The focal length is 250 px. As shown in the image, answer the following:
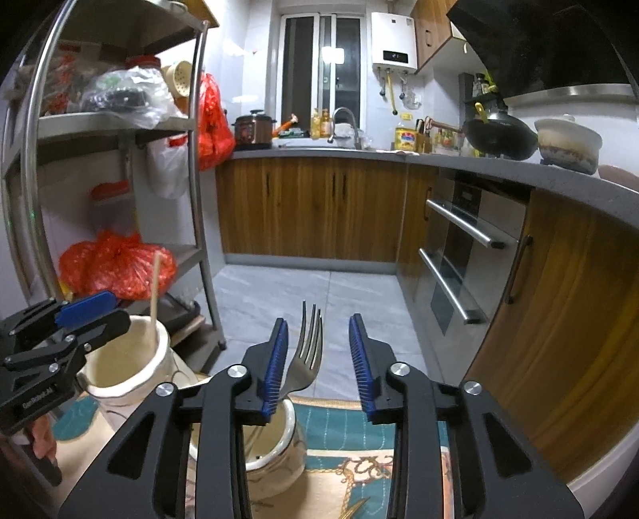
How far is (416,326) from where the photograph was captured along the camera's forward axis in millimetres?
1074

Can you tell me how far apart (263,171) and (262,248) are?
1.709 ft

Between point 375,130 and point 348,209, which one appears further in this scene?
point 375,130

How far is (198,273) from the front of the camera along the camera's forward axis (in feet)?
4.292

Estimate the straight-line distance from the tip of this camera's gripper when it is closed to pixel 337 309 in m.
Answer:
1.172

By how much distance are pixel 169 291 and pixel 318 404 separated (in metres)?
1.062

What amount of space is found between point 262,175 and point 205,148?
0.415 meters

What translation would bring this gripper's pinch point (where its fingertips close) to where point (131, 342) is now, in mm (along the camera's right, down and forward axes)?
(-152, 26, 18)

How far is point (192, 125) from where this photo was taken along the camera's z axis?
593 mm

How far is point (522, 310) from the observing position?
36.0 cm

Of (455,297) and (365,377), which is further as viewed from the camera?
(455,297)

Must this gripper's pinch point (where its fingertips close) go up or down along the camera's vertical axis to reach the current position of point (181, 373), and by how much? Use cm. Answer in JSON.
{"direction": "down", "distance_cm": 4.5}

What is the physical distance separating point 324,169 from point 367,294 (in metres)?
0.775

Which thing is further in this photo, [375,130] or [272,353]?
[375,130]

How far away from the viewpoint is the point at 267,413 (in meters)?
0.067

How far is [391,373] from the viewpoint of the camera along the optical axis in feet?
0.252

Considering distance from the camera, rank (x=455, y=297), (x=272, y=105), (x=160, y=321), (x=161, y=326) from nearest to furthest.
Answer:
(x=161, y=326), (x=455, y=297), (x=160, y=321), (x=272, y=105)

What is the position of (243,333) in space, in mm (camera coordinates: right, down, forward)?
(-354, 319, 1067)

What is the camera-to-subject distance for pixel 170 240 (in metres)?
1.051

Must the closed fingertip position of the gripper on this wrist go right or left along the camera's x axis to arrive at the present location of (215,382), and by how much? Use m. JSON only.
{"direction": "left", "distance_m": 0.037}

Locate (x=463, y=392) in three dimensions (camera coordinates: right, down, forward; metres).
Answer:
(0.048, 0.043, 0.064)

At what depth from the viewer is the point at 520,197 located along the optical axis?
38.7cm

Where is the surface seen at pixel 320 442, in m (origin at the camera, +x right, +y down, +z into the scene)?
(0.001, 0.173, 0.194)

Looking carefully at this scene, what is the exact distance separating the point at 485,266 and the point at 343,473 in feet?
1.881

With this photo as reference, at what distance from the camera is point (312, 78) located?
1.682 meters

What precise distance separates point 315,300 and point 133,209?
1.007 m

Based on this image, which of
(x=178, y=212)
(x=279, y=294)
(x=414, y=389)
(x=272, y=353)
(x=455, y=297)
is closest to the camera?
(x=414, y=389)
